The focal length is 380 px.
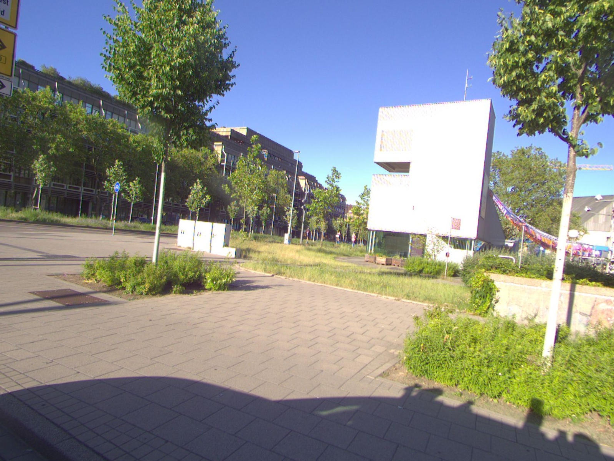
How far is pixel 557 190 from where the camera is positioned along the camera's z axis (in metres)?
64.4

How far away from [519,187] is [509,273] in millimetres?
64267

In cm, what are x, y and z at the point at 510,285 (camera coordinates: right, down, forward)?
(429, 112, 786)

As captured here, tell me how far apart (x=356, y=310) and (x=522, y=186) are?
222ft

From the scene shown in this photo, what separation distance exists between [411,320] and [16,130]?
5594cm

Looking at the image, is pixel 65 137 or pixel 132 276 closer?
pixel 132 276

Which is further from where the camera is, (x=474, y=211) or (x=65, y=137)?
(x=65, y=137)

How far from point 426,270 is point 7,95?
66.4 feet

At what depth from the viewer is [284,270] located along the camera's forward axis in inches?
471

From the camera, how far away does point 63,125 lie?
175 feet

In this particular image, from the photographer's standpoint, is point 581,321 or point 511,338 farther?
point 581,321

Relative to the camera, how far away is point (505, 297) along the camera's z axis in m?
7.89

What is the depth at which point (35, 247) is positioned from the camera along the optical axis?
42.1 feet

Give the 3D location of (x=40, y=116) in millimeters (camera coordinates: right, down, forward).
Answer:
(-40484, -16523, 58903)

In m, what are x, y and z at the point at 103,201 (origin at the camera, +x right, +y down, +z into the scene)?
(-37.11, -5.13, 70.29)

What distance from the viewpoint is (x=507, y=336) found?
4807mm

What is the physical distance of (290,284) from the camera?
9.83m

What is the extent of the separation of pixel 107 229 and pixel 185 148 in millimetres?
26677

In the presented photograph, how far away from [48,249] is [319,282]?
9.15 metres

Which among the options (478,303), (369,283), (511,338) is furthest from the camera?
(369,283)

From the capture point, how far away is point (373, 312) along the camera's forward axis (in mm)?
7175

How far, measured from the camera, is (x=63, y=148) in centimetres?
4922

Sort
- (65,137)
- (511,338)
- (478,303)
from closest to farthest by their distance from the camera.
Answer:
(511,338) < (478,303) < (65,137)
